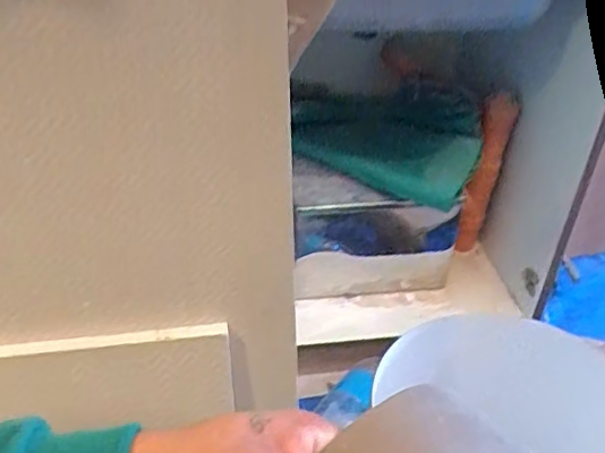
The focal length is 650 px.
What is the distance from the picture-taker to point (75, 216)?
473 millimetres

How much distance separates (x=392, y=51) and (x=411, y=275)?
477 mm

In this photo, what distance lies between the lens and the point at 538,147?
49.67 inches

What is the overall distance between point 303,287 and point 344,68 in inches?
17.98

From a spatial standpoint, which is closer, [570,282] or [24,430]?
[24,430]

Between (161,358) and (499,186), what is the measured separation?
1.05 m

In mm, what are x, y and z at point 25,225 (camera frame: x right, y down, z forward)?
(-202, 0, 473)

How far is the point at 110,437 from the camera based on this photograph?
0.958 ft

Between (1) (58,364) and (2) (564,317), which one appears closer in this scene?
(1) (58,364)

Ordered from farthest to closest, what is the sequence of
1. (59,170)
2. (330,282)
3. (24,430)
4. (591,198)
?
(591,198)
(330,282)
(59,170)
(24,430)

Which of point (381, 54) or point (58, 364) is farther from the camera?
point (381, 54)

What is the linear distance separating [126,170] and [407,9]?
3.102 feet

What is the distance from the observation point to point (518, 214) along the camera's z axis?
1343mm

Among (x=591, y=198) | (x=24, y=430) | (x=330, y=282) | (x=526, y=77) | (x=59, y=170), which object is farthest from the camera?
(x=591, y=198)

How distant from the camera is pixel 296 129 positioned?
56.36 inches

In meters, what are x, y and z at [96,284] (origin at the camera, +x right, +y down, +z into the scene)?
(-0.156, 0.044, 0.490)

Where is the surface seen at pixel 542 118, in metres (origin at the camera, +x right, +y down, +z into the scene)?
(0.459, -0.207, 1.238)

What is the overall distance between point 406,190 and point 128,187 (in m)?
0.89

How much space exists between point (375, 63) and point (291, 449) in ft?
3.83

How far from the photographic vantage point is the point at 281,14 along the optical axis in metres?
0.40

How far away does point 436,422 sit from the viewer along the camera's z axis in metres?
0.31

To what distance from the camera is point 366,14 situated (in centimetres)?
121.4

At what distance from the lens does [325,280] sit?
136.5 centimetres
